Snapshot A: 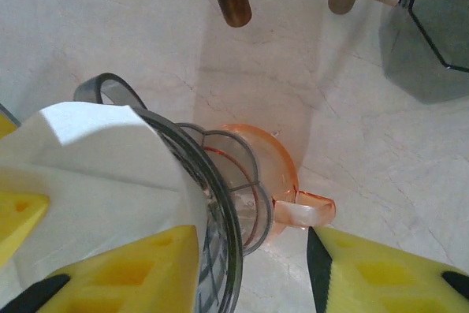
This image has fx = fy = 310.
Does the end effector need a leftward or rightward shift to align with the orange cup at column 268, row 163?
Right
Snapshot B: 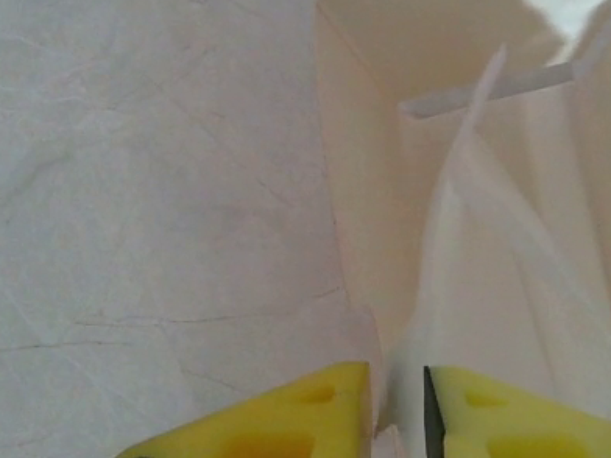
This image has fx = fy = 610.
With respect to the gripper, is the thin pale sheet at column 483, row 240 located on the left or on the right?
Right
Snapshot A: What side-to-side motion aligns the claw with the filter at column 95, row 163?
Left: 6.8 cm
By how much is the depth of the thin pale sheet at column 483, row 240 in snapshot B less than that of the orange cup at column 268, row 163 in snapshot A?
7.8 cm
